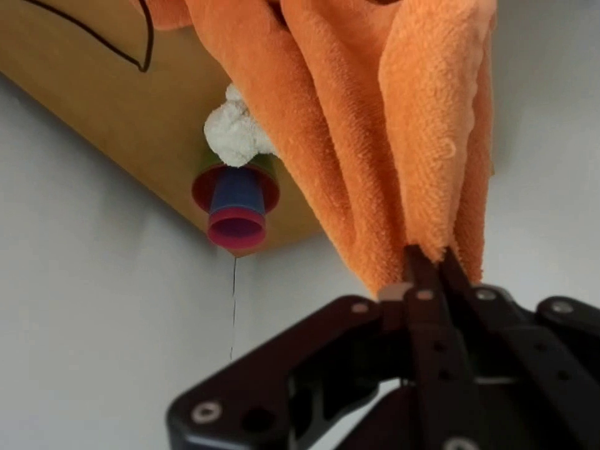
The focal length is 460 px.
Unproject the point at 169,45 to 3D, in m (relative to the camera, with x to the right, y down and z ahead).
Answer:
(-0.143, -0.199, 0.523)

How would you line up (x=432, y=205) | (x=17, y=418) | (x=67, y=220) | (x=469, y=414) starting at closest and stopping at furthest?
(x=469, y=414), (x=432, y=205), (x=17, y=418), (x=67, y=220)

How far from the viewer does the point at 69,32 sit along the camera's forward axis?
20.06 inches

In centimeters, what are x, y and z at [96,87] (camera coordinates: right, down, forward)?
(-24.0, -16.3, 57.0)

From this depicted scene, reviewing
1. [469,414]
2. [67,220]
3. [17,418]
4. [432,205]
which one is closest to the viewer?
[469,414]

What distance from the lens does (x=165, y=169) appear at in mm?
695

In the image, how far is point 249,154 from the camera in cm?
57.0

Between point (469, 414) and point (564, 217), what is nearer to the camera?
point (469, 414)

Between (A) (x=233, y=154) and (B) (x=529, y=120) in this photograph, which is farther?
(B) (x=529, y=120)

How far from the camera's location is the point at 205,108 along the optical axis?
1.964ft

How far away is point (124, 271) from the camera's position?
2.210ft

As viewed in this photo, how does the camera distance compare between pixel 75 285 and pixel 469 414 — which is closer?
pixel 469 414

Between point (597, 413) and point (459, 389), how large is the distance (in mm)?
22

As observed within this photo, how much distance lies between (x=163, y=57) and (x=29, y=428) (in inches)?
16.78

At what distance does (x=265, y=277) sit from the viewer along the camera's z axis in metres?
0.846

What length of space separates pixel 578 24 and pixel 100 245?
77.0cm

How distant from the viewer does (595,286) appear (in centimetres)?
60.2

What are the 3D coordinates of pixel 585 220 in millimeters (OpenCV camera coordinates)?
(418, -7, 638)

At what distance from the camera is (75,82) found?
56.3 centimetres

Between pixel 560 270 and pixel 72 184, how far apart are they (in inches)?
26.95

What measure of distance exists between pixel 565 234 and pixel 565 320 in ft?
2.057

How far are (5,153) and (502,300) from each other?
0.608 metres

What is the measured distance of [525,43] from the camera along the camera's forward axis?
699mm
